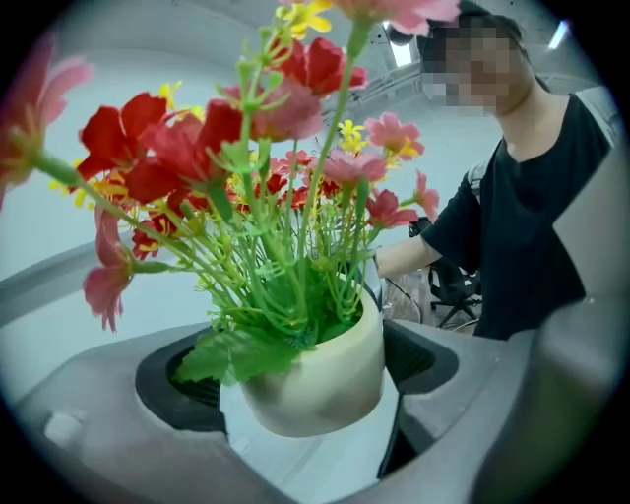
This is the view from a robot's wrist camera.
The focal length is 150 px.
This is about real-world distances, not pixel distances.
Tell me the distance between the point at (x=400, y=194) and the point at (x=398, y=311). -> 1.67 m.
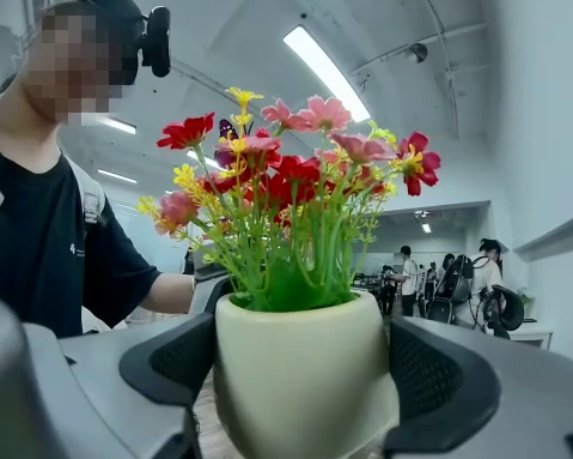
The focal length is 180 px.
Tell me the distance between the point at (x=449, y=198) and the point at (x=386, y=101). -> 1.58 m.
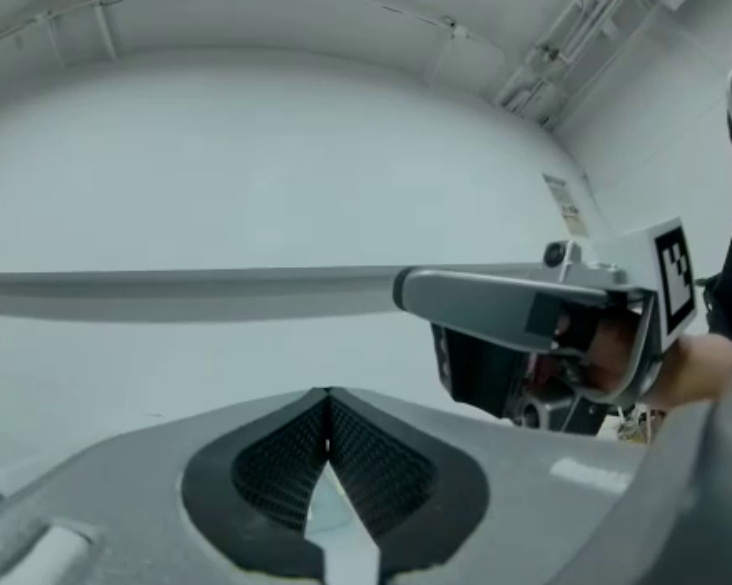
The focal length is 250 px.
Tell me the distance between the point at (x=249, y=303) and the point at (x=559, y=191). -> 2.48 m.
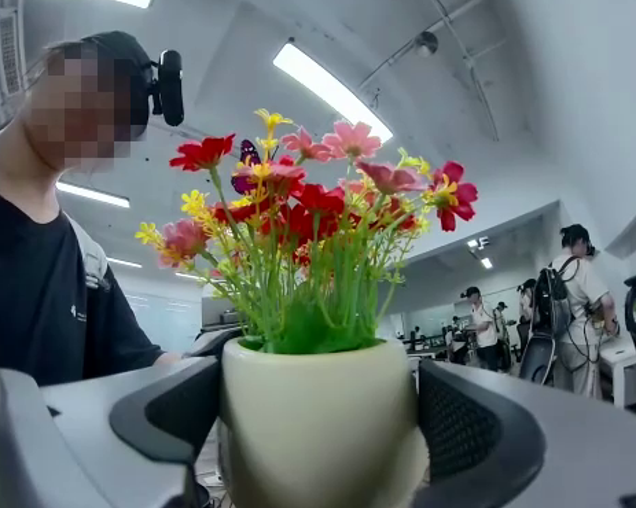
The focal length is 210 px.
Tell me the distance between the point at (x=194, y=176) and the point at (x=206, y=100). -> 1.58 m.
